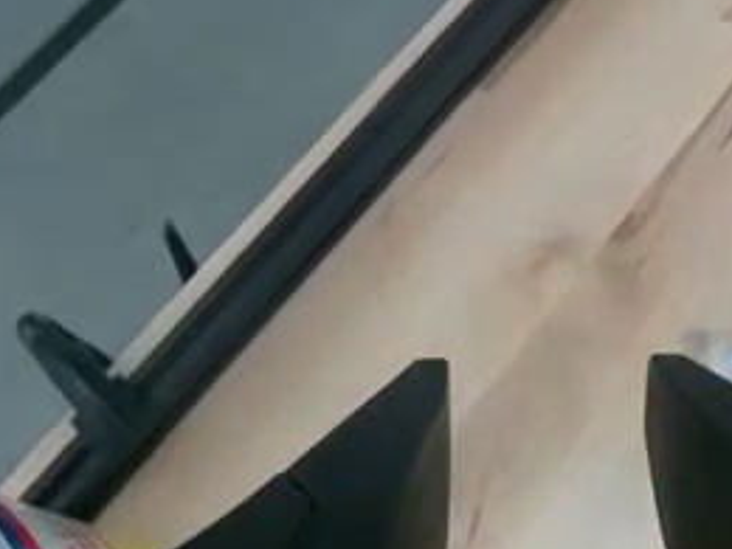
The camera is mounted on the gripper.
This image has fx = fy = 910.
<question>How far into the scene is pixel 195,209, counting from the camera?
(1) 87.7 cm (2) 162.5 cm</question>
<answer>(2) 162.5 cm</answer>
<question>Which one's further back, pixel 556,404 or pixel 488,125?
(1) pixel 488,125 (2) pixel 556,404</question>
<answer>(1) pixel 488,125</answer>
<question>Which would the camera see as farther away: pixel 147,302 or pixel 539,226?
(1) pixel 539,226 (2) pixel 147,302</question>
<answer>(2) pixel 147,302</answer>
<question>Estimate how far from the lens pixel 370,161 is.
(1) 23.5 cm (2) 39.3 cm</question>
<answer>(2) 39.3 cm</answer>
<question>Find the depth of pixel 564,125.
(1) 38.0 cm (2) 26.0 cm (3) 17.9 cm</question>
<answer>(1) 38.0 cm</answer>
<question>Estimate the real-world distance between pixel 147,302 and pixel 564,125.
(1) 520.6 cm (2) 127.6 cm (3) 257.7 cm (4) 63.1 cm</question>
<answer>(2) 127.6 cm</answer>
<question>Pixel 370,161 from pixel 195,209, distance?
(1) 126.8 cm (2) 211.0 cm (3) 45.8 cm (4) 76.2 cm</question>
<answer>(1) 126.8 cm</answer>
